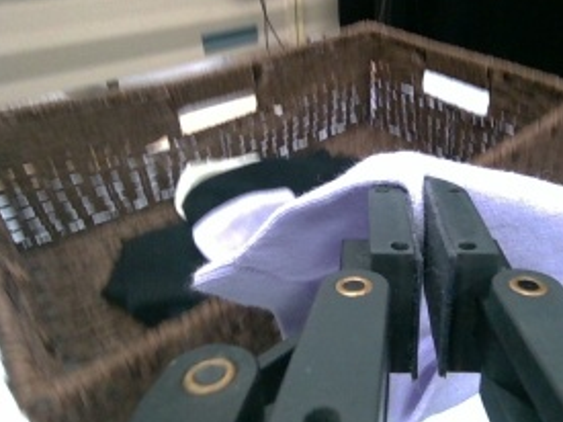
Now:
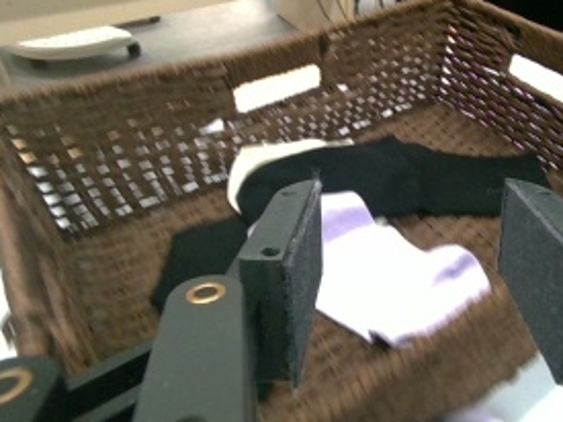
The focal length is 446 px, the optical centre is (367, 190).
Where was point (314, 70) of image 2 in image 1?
[250, 94]
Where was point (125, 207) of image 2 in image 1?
[78, 222]
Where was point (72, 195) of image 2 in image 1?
[27, 209]
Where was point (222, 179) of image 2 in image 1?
[170, 193]
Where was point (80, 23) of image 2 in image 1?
[36, 90]
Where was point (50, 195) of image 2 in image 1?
[5, 209]
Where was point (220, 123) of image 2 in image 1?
[166, 141]
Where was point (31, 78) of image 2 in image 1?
out of view
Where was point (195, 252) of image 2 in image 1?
[144, 253]
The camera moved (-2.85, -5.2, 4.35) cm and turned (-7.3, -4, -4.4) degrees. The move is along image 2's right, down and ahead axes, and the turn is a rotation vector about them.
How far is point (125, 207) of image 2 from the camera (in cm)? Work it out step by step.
Match in image 1: (78, 222)
Lens distortion: small
Corrected for the turn = (78, 222) rotated by (7.3, 4, 4.4) degrees = (120, 145)
Disparity in y = 145 − 207 = -62 px
Pixels from centre = 145 − 190 = -45 px
Depth = (focal length × move down − pixels from centre × move ahead) / disparity = (446 × (-5.2) − (-45) × 4.35) / (-62) = (-2319.2 − (-195.75)) / (-62) = -2123.45 / (-62) = 34.2 cm
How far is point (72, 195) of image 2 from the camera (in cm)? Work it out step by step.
Match in image 1: (27, 209)
Lens distortion: small
Corrected for the turn = (27, 209) rotated by (7.3, 4, 4.4) degrees = (74, 129)
Disparity in y = 129 − 195 = -66 px
Pixels from centre = 129 − 190 = -61 px
Depth = (focal length × move down − pixels from centre × move ahead) / disparity = (446 × (-5.2) − (-61) × 4.35) / (-66) = (-2319.2 − (-265.35)) / (-66) = -2053.85 / (-66) = 31.1 cm
